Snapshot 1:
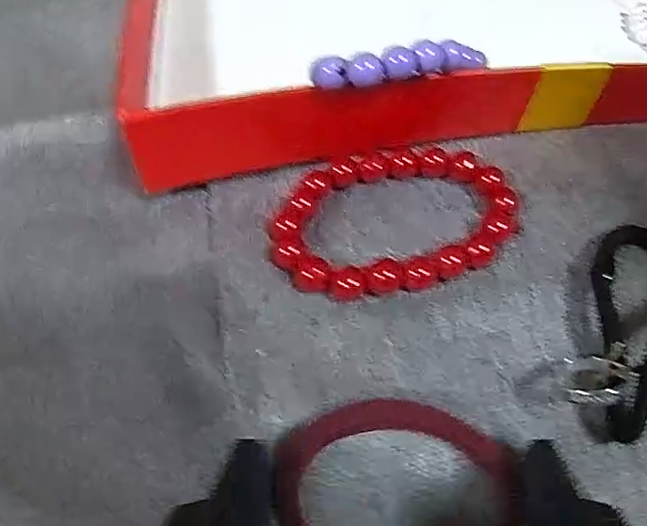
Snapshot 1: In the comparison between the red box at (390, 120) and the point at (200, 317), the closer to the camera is the point at (200, 317).
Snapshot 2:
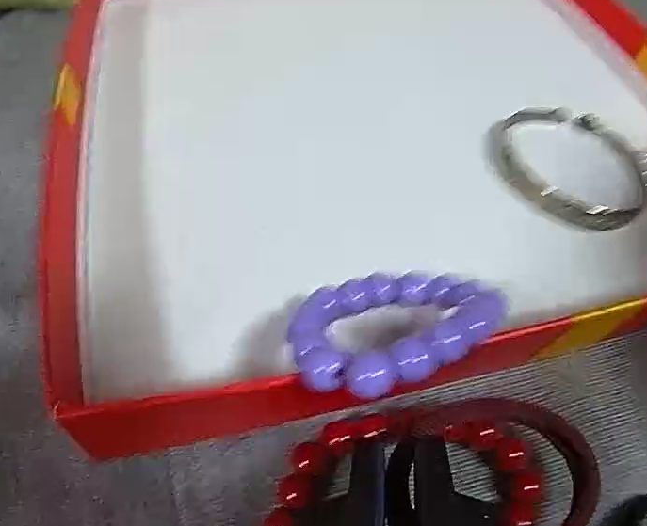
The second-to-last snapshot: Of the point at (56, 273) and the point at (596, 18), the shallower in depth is the point at (56, 273).
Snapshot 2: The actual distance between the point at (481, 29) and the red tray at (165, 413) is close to 24.3 cm.
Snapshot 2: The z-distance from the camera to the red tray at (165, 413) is 12.3 cm.
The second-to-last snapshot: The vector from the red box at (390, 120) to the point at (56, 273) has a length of 11.1 cm.
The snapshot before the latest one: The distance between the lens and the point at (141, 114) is 15.7 cm.
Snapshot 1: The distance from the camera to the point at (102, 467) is 12.6 cm.
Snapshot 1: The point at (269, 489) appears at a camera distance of 11.9 cm.
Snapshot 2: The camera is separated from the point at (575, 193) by 20.0 cm.
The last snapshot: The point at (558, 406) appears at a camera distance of 15.1 cm.
